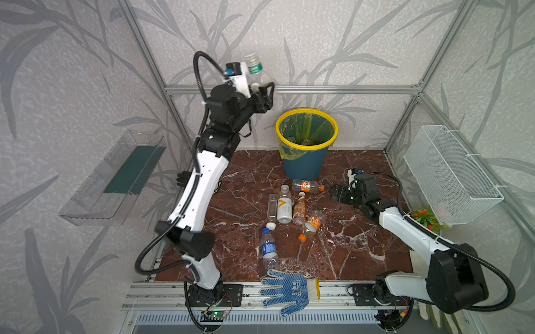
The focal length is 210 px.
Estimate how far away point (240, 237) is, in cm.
89.5
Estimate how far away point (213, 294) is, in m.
0.649
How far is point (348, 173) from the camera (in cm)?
82.9
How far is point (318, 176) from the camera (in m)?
1.121
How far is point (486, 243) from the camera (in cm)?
68.4
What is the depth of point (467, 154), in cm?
70.9
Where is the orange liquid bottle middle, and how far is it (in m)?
(299, 209), 0.920 m
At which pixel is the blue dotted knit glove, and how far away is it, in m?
(297, 289), 0.759 m
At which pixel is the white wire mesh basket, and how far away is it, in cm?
(452, 175), 65.7 cm
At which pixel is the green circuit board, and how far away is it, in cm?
(208, 316), 73.2 cm
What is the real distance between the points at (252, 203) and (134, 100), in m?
0.651
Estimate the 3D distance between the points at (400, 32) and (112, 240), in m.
1.318
